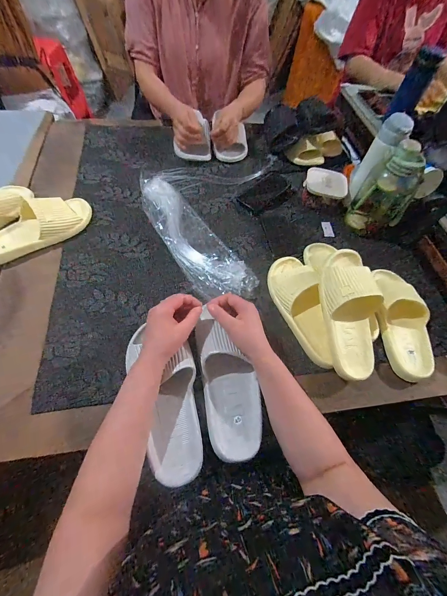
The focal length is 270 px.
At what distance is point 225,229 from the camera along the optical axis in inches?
26.80

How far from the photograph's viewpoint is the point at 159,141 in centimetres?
86.3

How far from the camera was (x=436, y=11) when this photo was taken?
964 millimetres

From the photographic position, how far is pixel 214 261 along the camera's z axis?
0.603 meters

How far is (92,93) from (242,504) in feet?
8.620

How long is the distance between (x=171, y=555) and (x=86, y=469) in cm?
15.6

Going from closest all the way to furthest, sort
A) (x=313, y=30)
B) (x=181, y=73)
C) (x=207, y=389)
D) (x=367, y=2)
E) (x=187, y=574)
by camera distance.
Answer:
(x=187, y=574)
(x=207, y=389)
(x=181, y=73)
(x=367, y=2)
(x=313, y=30)

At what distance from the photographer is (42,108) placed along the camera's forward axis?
1.115 meters

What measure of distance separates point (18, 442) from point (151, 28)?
112.5 centimetres

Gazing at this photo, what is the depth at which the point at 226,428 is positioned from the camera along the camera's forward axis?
0.428 metres

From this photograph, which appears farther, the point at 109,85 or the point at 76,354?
the point at 109,85

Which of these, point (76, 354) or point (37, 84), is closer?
point (76, 354)

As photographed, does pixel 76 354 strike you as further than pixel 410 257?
No

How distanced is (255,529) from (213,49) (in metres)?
1.185

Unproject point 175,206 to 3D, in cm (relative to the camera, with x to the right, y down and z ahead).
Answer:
(-12.3, -23.5, 68.7)

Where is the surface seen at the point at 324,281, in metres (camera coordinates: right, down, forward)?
(0.195, -0.033, 0.514)

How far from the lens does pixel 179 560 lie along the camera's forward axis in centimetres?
24.5

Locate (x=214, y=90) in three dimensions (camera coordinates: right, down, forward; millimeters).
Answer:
(-32, -721, 928)

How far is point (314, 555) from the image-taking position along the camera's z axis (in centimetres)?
23.6

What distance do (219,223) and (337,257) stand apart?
307mm

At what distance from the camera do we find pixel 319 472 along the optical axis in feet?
1.226

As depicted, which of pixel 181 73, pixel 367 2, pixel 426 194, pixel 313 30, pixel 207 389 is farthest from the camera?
pixel 313 30

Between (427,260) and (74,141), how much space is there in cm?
106.1
